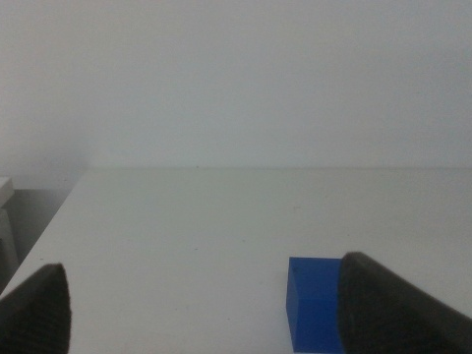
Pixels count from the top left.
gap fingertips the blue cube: 0.234 m
